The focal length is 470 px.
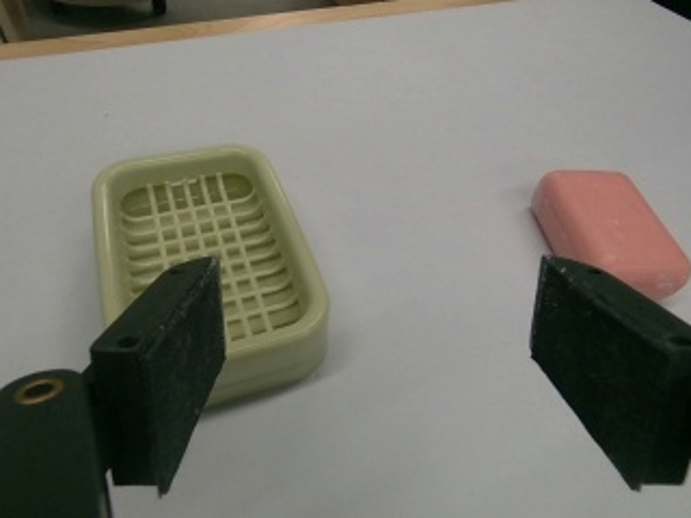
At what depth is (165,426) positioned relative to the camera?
71mm

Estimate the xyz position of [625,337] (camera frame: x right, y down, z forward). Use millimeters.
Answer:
(44, 12, 75)

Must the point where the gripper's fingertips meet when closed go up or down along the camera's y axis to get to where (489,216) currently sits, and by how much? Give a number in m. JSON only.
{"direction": "up", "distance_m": 0.032}

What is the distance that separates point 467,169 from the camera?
0.998ft

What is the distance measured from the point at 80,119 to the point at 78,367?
18.0 cm

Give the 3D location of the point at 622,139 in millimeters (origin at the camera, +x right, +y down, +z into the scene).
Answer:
(204, -88, 349)

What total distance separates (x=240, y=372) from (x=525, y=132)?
27.2cm

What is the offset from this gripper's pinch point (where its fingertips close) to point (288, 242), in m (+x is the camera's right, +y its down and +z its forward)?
(-0.031, -0.015, 0.093)

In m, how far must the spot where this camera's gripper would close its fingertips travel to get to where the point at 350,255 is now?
0.133

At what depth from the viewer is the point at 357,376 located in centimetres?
20.2

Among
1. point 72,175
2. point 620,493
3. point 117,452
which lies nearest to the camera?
point 117,452

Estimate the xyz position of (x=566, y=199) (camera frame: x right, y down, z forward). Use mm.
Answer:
(118, -32, 253)

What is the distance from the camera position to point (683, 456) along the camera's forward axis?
7.0 centimetres

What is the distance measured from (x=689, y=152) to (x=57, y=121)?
438 millimetres

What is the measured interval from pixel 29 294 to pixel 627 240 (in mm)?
287

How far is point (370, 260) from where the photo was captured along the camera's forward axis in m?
0.245

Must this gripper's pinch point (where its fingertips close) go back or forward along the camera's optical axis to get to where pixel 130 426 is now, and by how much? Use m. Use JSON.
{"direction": "back", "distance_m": 0.047}

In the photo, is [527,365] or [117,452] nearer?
[117,452]

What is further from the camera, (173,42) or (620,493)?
(173,42)

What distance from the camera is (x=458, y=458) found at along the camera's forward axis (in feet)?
0.605

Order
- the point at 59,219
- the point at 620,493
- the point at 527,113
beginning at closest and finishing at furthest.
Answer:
the point at 620,493 → the point at 59,219 → the point at 527,113

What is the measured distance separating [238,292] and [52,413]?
14.4cm

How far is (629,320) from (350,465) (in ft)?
0.430

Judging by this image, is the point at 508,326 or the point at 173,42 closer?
the point at 508,326

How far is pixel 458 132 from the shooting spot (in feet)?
1.086

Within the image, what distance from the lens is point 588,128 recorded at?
0.354 m

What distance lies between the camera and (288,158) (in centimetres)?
29.1
